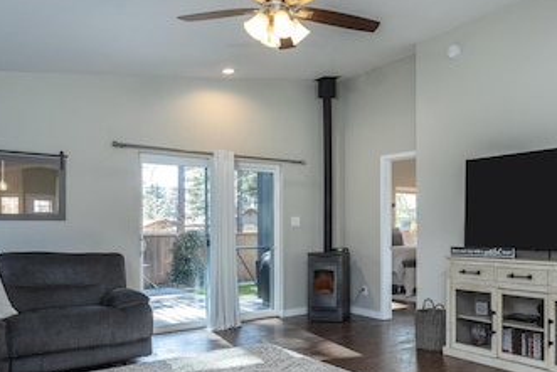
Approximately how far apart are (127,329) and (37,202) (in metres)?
1.71

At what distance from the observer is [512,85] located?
13.8 feet

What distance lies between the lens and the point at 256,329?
5646mm

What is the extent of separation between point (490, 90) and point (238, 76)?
2.92 meters

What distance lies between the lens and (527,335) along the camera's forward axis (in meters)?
3.58

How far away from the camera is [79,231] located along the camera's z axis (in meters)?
5.43

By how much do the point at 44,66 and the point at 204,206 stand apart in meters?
1.99

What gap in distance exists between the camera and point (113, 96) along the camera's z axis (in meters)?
5.69

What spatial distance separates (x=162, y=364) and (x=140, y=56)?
2.75m

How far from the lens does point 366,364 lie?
3.97 metres

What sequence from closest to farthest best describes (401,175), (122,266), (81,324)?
(81,324)
(122,266)
(401,175)

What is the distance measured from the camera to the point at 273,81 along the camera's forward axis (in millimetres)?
6543

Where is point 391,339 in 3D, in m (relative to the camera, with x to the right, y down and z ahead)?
(1.12, 1.52, 4.88)

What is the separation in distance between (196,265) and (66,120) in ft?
6.32

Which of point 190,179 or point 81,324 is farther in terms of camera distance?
point 190,179

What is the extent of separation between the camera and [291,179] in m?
6.61

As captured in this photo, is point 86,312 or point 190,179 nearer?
point 86,312

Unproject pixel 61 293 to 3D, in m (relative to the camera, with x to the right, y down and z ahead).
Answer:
(-1.80, 0.94, 4.69)

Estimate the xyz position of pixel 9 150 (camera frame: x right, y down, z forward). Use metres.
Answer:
(-2.36, -0.28, 5.20)

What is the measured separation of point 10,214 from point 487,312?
14.2ft

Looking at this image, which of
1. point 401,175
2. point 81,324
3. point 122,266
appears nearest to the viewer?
point 81,324

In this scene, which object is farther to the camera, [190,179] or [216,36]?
[190,179]

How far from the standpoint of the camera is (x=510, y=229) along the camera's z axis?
3845 millimetres
